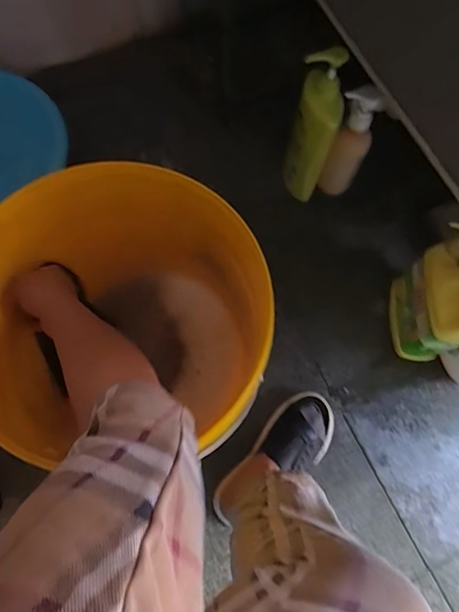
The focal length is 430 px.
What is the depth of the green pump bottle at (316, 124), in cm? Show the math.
Opposite edges: (332, 47), (303, 202)
Physical span ≈ 26.6 cm
Apparent span = √((332 − 303)² + (202 − 47)²) = 158 px
Depth = focal length × physical span ÷ apparent span = 430 × 26.6 ÷ 158 = 72.4 cm
